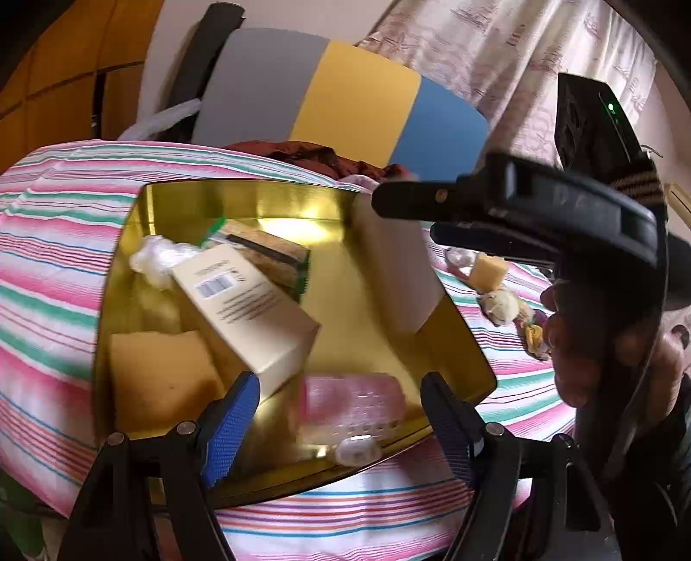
lens-to-point (272, 169) distance:
39.4 centimetres
cream barcode box position in the image:
(246, 302)
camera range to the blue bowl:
no blue bowl in view
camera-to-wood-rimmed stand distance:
no wood-rimmed stand in this image
